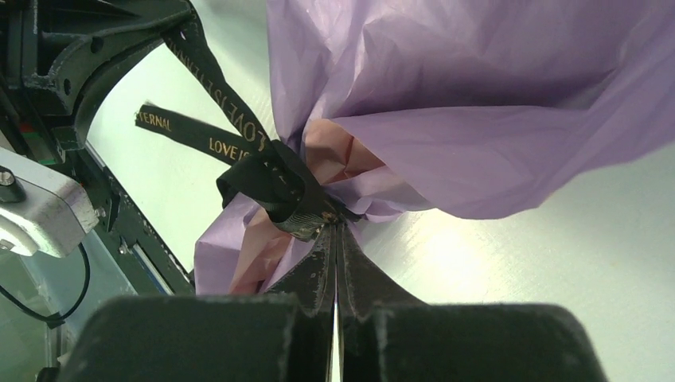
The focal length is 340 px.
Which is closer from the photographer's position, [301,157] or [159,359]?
[159,359]

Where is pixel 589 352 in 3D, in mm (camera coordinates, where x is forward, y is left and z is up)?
(30, -22, -14)

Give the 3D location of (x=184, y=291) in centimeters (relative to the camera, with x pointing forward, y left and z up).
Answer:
(37.5, 17.2, -11.0)

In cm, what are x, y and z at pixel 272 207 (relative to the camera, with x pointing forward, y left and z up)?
(15.0, 3.0, -0.7)

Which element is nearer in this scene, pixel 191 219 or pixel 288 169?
pixel 288 169

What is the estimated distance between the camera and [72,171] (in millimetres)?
420

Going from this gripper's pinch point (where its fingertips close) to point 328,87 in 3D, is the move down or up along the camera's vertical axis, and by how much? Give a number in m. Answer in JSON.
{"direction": "up", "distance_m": 0.063}

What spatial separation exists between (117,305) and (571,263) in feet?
0.579

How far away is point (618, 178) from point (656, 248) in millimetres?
31

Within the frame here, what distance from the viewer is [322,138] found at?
0.153m

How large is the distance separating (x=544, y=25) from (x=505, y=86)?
0.021 metres

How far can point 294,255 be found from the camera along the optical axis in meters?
0.162

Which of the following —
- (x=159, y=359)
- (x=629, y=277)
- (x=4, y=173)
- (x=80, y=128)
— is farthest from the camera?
(x=80, y=128)

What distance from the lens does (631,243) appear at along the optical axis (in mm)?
139

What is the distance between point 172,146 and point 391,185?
253 millimetres

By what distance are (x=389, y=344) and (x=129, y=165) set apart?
41.8 centimetres

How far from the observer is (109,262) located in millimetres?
471

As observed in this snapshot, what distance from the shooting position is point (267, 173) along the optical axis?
155 mm

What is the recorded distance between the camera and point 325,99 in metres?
0.154

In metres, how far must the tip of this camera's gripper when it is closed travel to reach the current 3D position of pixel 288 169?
0.034

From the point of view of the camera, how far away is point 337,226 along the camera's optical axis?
13.9 cm

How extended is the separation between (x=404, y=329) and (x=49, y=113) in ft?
0.660

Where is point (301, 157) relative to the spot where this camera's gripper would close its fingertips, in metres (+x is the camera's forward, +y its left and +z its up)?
(0.017, 0.017, 0.033)

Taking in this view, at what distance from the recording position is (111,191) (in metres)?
0.405

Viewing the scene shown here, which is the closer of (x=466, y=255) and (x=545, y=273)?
(x=545, y=273)

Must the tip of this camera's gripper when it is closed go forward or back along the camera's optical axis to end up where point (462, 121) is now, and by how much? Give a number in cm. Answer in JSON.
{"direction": "back", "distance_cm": 3.0}

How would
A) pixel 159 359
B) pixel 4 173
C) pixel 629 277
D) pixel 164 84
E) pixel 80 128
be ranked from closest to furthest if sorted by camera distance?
pixel 159 359, pixel 4 173, pixel 629 277, pixel 80 128, pixel 164 84
